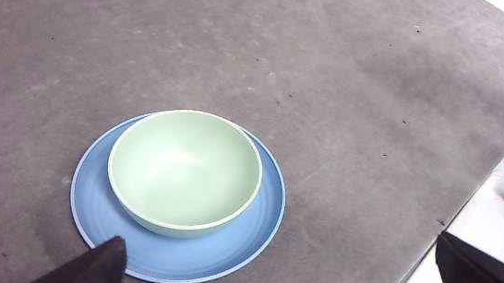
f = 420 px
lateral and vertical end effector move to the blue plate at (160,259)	Left by 11.1 centimeters; down by 15.8 centimeters
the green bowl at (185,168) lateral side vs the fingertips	Left
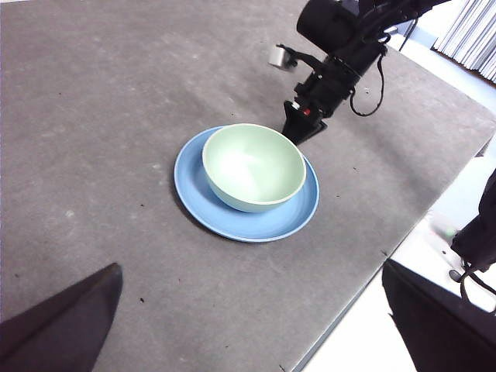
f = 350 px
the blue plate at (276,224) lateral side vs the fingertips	Right
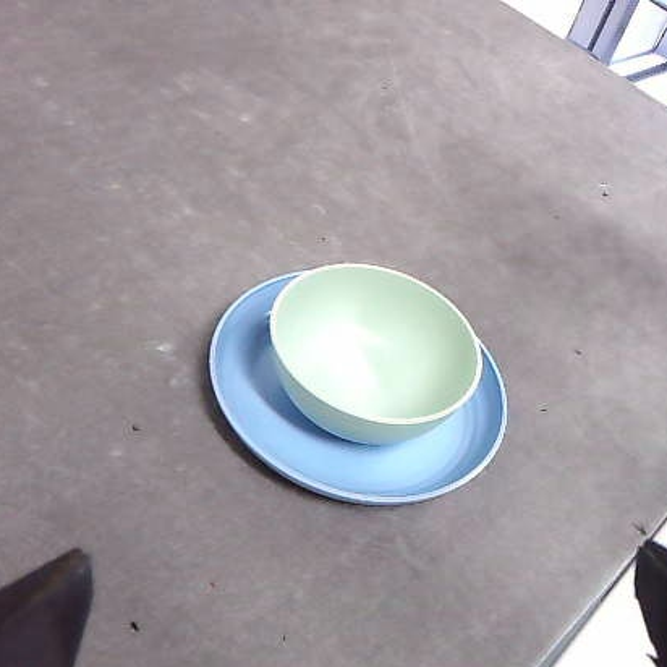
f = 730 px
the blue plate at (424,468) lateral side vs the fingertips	Right
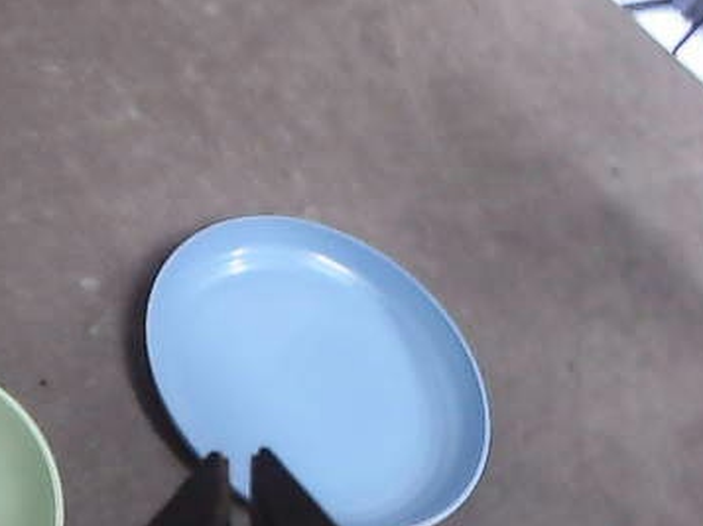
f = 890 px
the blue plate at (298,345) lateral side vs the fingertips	Right
